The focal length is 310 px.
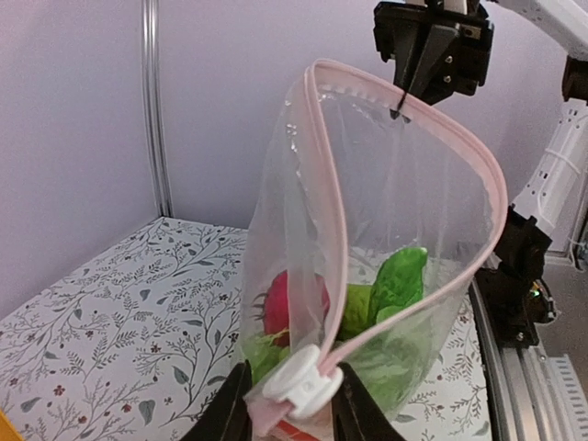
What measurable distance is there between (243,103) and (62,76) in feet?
1.267

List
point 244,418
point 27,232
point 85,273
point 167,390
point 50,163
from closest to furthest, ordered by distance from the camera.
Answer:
point 244,418, point 167,390, point 27,232, point 50,163, point 85,273

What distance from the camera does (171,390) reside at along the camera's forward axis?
296 millimetres

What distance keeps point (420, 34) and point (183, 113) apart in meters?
0.620

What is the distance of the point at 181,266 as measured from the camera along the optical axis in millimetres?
541

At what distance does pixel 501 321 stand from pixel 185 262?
0.542 metres

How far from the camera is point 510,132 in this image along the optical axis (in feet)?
1.638

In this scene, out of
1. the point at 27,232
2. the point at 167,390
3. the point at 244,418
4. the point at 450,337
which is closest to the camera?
the point at 244,418

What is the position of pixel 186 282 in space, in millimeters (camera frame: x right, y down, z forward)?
(-177, 110, 498)

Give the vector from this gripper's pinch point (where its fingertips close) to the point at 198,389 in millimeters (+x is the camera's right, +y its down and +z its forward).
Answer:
(-104, 140, 209)

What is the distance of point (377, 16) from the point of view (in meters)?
0.211

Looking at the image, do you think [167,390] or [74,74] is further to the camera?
[74,74]

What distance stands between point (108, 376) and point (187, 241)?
364 millimetres

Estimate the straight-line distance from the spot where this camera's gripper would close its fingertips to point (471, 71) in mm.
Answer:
254

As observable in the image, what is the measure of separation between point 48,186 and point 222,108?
0.404 metres

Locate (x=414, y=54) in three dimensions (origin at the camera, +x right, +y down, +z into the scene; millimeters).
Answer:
(90, -119, 197)

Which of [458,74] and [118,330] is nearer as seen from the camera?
[458,74]

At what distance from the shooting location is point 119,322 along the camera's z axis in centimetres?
39.2

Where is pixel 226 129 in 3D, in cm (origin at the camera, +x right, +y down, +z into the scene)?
(-14.6, -19.7, 67.4)

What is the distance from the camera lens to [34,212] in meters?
0.435

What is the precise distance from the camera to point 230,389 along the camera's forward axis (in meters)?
0.075

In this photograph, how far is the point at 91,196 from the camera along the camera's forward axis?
22.31 inches

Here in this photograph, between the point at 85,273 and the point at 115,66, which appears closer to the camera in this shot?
the point at 85,273

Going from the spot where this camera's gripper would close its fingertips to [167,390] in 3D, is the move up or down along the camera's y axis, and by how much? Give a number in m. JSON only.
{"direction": "down", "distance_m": 0.143}

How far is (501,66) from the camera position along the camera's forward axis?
459mm

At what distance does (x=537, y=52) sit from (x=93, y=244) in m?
0.994

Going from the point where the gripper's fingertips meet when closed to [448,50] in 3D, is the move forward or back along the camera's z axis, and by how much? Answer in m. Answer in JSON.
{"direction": "forward", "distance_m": 0.092}
